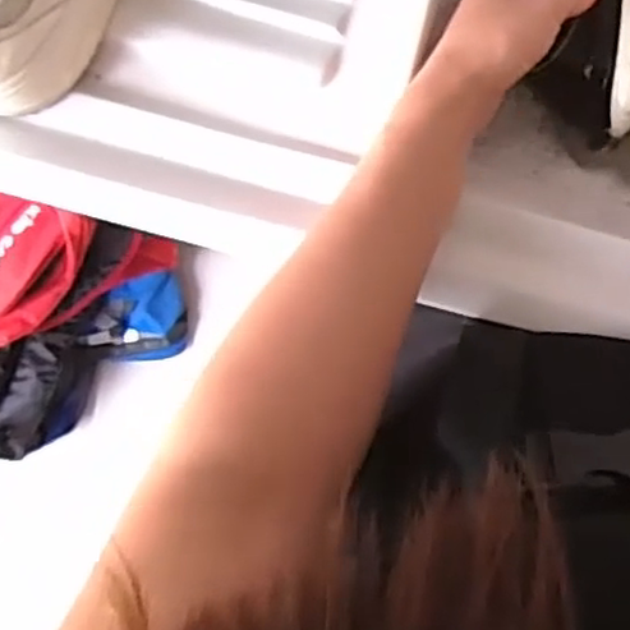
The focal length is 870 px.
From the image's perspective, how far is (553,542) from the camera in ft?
0.738

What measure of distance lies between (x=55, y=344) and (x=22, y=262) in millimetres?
240

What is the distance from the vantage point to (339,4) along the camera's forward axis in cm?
44.9

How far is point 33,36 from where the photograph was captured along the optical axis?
411 mm

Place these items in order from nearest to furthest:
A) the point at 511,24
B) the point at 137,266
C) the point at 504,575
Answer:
the point at 504,575 < the point at 511,24 < the point at 137,266

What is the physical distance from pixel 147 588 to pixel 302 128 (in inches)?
10.74

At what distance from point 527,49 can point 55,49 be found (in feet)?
0.784

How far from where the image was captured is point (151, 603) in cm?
25.0

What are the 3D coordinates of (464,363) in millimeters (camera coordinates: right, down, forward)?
(68, 21, 396)

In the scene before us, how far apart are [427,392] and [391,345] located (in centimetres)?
2.9

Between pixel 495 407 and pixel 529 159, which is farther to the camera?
pixel 529 159

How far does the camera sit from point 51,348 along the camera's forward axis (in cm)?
136.1

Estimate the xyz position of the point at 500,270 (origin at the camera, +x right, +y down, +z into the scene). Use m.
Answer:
(0.101, -0.024, 0.465)

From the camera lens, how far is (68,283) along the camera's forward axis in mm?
1196

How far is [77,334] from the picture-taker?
1.390m

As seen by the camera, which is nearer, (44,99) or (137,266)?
(44,99)

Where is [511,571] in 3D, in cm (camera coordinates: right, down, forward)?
(4.8, 6.1, 21.9)

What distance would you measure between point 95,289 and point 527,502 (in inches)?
44.31

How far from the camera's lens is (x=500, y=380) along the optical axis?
1.268 feet

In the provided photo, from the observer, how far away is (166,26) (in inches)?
18.03

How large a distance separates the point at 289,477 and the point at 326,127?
0.196m

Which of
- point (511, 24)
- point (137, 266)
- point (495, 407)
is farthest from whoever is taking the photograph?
point (137, 266)

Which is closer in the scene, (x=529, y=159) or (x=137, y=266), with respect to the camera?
(x=529, y=159)
